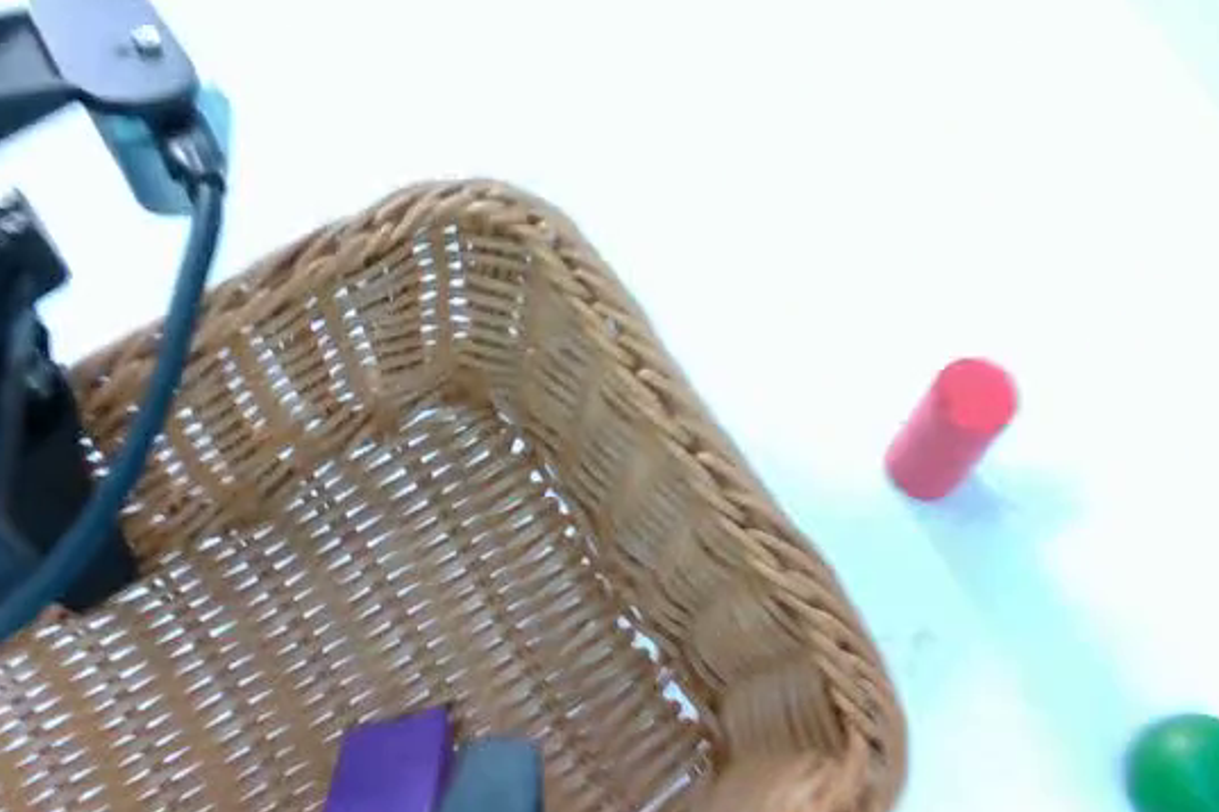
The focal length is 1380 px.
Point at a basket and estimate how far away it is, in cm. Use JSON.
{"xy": [782, 609], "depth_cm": 36.2}
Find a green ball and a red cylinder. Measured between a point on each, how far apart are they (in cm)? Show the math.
Green ball: at (1181, 772), depth ≈ 44.6 cm
Red cylinder: at (952, 429), depth ≈ 46.7 cm
Gap in the image plane ≈ 12.8 cm
Depth gap = 46.7 - 44.6 = 2.1 cm
Distance = √(gap in the image plane² + depth gap²) = √(12.8² + 2.1²) = 13.0 cm
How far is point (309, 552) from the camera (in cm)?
50.5
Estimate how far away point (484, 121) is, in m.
0.58
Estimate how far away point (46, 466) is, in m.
0.35
